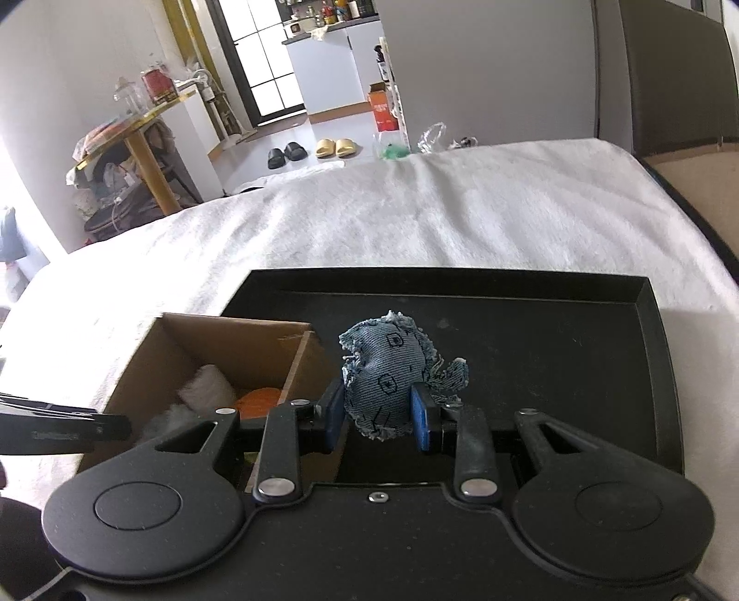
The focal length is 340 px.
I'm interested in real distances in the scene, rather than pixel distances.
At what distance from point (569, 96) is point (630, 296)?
1331 mm

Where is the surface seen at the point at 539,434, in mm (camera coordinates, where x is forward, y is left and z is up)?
(73, -39, -32)

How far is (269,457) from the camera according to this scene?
0.213 feet

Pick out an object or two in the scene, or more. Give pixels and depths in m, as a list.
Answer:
- box (221, 351): 0.227 m
- blue denim toy (388, 370): 0.122 m
- round yellow table (134, 124): 0.702 m
- white cabinet (333, 69): 1.997 m
- black tray (530, 333): 0.249 m

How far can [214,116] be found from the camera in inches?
93.07

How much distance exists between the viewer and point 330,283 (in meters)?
0.325

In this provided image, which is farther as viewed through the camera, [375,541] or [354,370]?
[354,370]

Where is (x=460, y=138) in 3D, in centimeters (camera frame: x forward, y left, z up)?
(125.3, -32.9, 66.5)

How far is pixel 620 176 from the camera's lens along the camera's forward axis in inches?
14.31

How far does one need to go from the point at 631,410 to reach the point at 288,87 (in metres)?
3.132

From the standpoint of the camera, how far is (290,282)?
0.338m

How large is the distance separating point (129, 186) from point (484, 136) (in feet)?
4.960

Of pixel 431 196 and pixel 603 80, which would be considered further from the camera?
pixel 603 80

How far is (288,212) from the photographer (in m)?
0.497

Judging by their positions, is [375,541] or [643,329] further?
[643,329]

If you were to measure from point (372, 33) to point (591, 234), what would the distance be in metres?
2.256

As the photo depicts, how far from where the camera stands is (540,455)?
0.209 feet

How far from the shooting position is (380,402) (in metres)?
0.119
